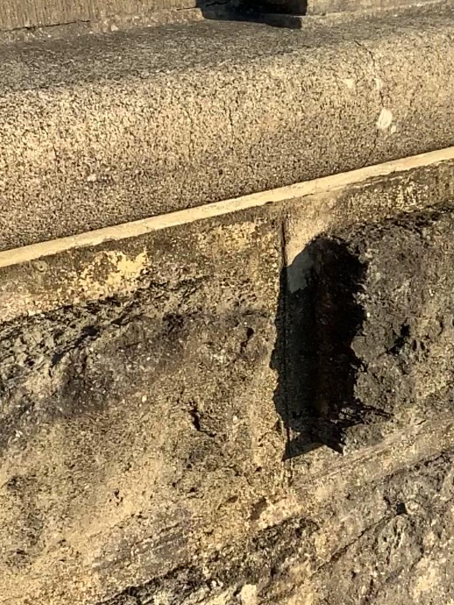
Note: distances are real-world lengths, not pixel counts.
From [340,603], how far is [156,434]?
509mm

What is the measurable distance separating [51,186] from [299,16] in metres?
0.46

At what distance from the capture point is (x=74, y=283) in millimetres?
1104

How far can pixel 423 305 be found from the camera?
1.32m

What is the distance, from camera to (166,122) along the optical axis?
0.97m

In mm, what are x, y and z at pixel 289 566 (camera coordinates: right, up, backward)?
(89, -375, -1369)

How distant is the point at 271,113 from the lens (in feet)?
3.41

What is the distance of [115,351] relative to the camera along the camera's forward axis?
40.1 inches

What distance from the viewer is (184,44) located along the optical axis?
1.08 meters

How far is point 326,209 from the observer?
129 cm

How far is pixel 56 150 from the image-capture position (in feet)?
2.98

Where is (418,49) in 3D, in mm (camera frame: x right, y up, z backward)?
(219, 290, -1137)

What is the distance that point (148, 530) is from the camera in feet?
4.12

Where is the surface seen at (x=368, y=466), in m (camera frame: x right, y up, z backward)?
(0.21, -0.25, -1.48)
